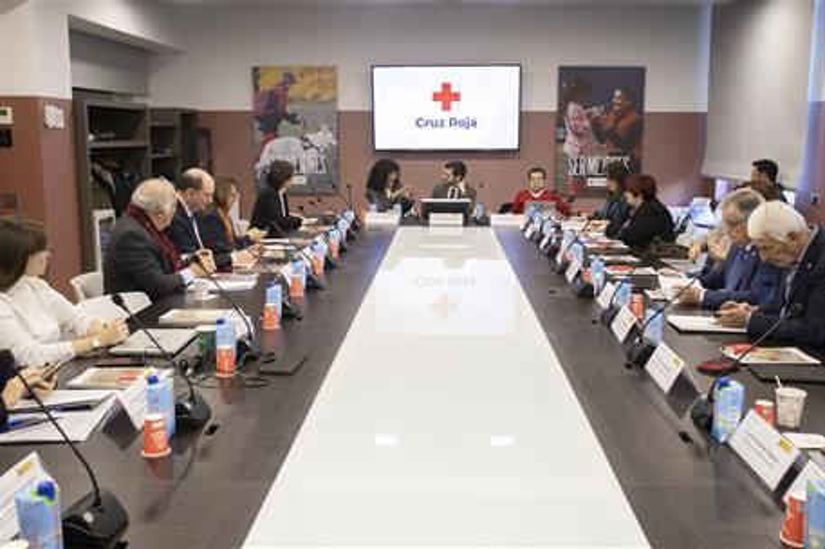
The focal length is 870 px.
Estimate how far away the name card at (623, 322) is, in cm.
294.3
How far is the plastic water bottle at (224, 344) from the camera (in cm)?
253.7
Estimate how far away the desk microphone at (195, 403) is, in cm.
209.2
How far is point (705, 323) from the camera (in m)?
3.094
